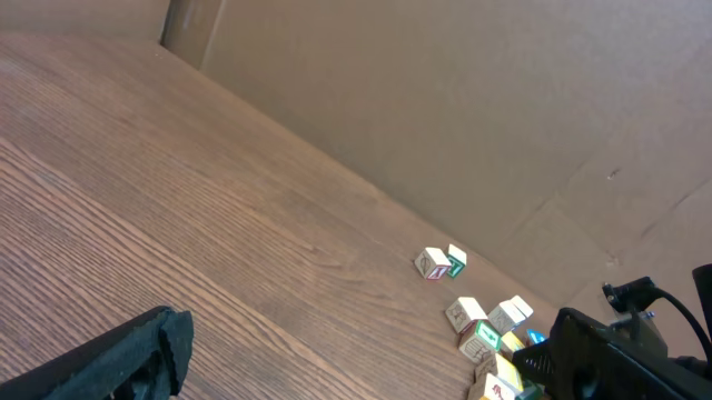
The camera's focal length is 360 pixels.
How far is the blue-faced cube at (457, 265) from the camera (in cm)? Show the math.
Real size ≈ 4.1 cm
Opposite edges: (457, 247), (457, 276)
Size in pixels = 276 − 247 = 29 px
Distance = focal length × real size / size in pixels = 360 × 4.1 / 29 = 50.9 cm
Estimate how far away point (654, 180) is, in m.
0.520
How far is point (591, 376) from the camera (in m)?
0.077
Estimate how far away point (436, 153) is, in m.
0.606
